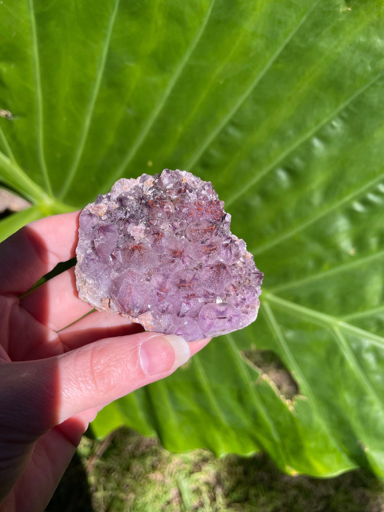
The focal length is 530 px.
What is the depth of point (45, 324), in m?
0.19
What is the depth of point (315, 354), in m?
0.20
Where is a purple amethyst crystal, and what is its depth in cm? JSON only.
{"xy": [166, 258], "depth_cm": 16.3}
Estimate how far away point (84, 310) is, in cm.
19.9
